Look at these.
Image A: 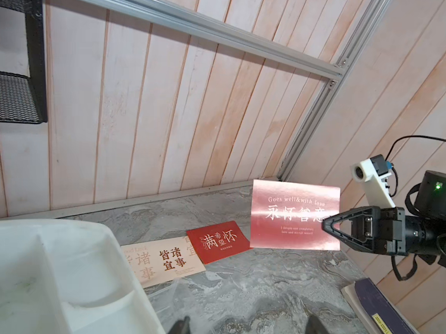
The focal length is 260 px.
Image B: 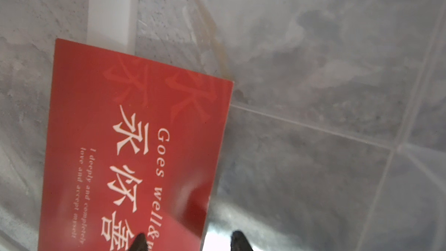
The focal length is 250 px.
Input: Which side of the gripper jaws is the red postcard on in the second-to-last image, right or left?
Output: right
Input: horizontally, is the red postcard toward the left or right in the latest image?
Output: left
